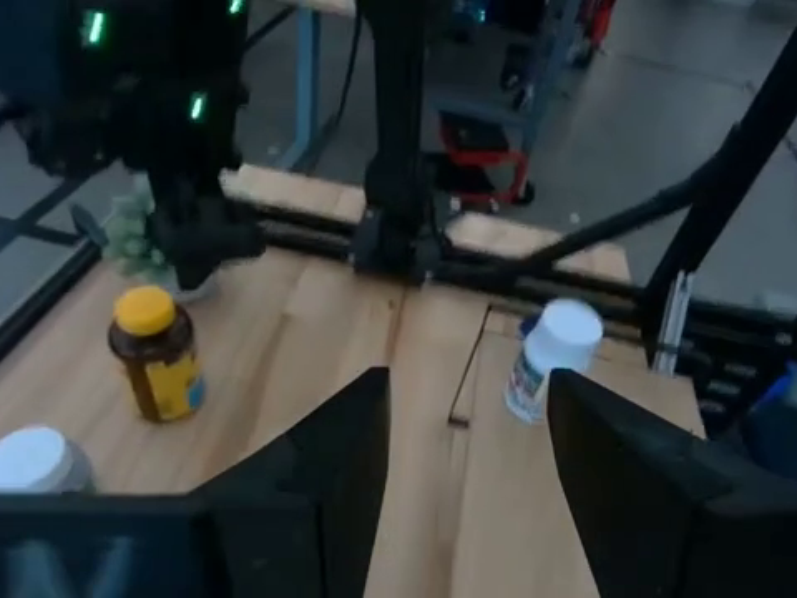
the yellow cap left-right offset	Left: 260 millimetres.
axial distance tip to the yellow cap	347 millimetres.
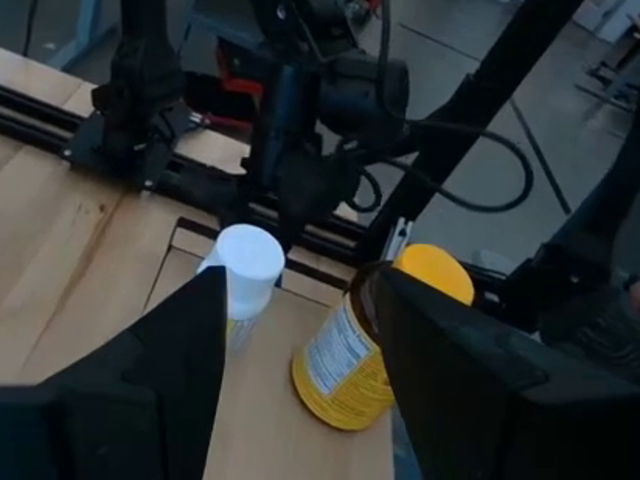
the yellow cap left-right offset	Right: 87 millimetres.
axial distance tip to the yellow cap	167 millimetres.
